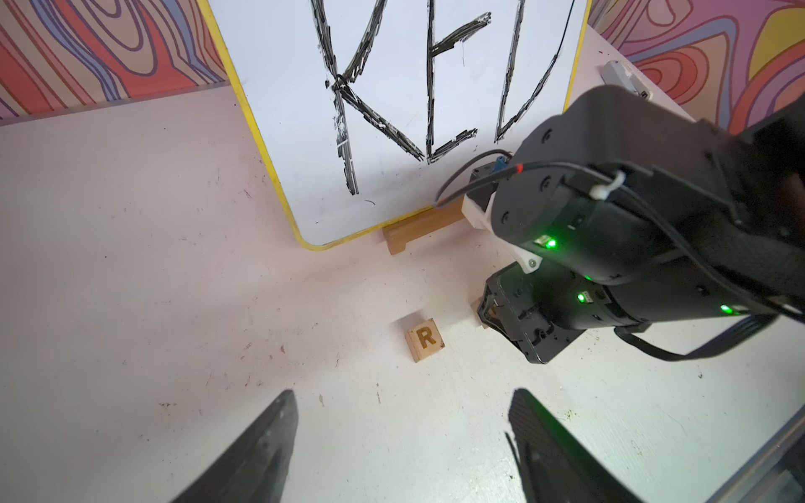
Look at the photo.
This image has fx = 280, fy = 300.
> whats the distance to the block at x=423, y=338 from the gripper fingers
The separation between the fingertips and the block at x=423, y=338 measures 20.3 cm.
> whats the distance to the wooden stand at x=401, y=233 from the gripper fingers
The separation between the fingertips and the wooden stand at x=401, y=233 measures 23.5 cm.
